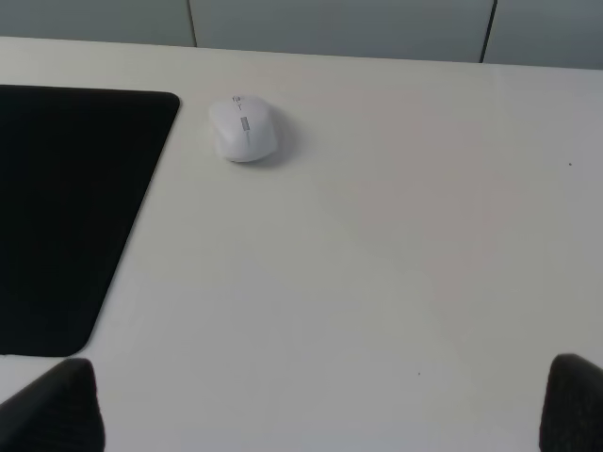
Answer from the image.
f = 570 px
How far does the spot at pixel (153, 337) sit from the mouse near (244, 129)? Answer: Best guess: 21.0cm.
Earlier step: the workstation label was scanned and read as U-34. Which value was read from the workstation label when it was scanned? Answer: The workstation label was read as U-34.
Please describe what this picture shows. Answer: A white computer mouse rests on a pale tabletop beside a black mat with rounded corners, with grey panels behind the table and dark gripper tips at the lower corners.
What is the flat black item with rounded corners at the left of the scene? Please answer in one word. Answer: Mat
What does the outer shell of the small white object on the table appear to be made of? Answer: It appears to be made of plastic.
